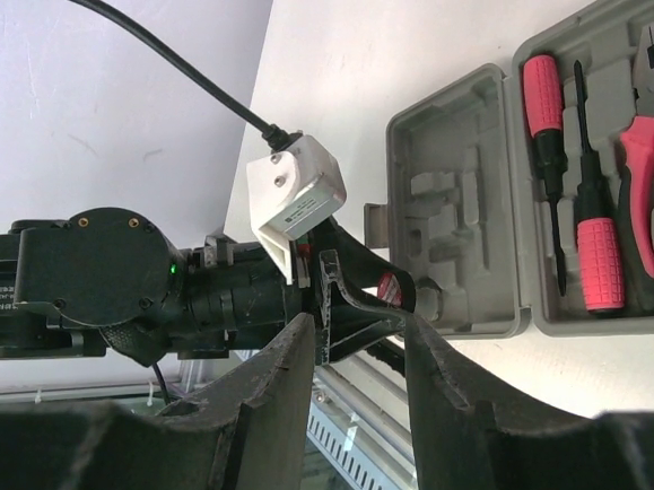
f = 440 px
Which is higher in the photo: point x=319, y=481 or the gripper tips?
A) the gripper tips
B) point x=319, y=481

A) the gripper tips

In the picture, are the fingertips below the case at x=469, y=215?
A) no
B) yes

B) yes

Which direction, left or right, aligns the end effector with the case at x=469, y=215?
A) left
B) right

B) right

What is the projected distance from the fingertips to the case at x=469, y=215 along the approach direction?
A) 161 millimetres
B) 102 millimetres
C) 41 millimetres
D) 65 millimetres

A) 161 millimetres

